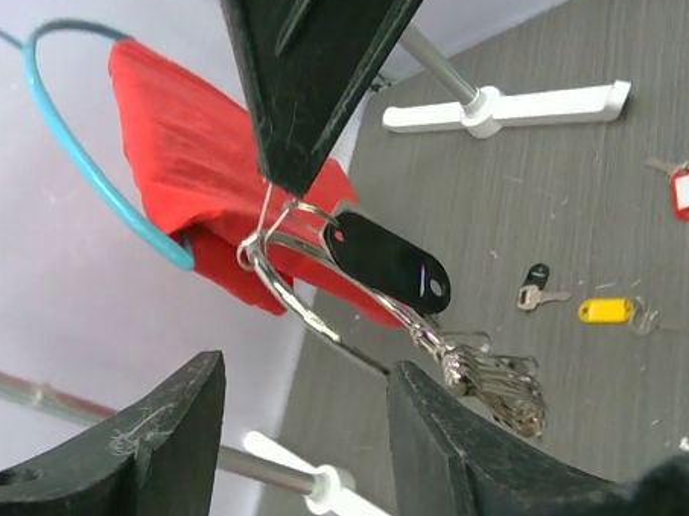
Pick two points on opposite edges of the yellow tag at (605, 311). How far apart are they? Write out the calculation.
Actual span: about 4.6 cm
Opposite edges: (578, 311), (633, 311)
Apparent span = 633 - 578 = 55 px
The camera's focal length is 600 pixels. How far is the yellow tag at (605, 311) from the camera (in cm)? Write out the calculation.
Depth = focal length * actual span / apparent span = 600 * 4.6 / 55 = 50.2 cm
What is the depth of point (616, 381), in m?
0.49
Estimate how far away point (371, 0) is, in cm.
14.8
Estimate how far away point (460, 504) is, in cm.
7.7
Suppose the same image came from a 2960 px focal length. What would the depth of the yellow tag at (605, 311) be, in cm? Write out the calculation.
Depth = focal length * actual span / apparent span = 2960 * 4.6 / 55 = 247.6 cm
